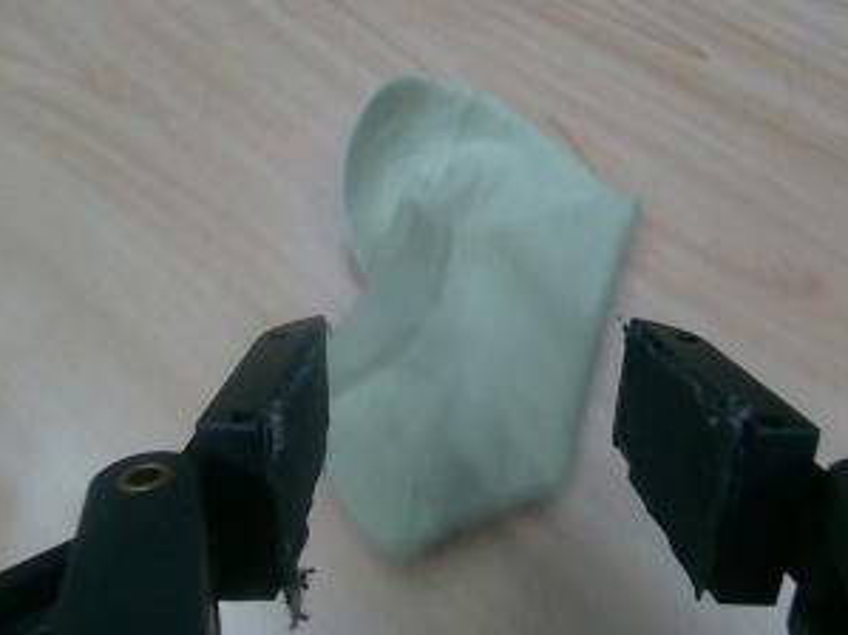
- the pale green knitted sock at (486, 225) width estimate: 2.5 in
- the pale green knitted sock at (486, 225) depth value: 7.5 in
